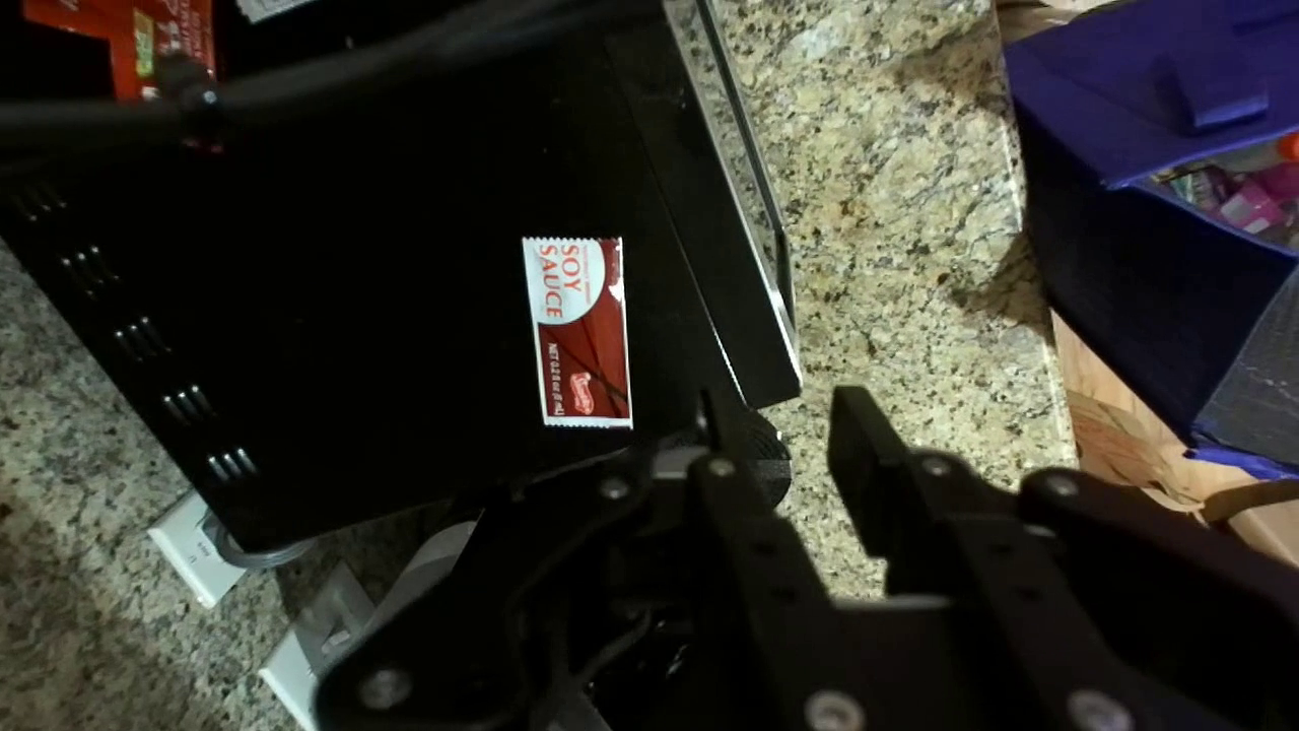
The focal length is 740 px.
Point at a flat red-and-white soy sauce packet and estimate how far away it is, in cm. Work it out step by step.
Location: (585, 360)
Edges: (535, 335), (626, 330)
Span in pixels = sqrt((626 - 535)^2 + (335 - 330)^2) = 91 px
Physical span: about 4.3 cm
Depth = focal length * physical span / span in pixels = 740 * 4.3 / 91 = 35.0 cm
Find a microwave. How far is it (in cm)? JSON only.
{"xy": [405, 234], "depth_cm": 33.1}
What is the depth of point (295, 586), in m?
0.569
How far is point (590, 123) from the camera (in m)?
0.300
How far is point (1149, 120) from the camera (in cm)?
45.5
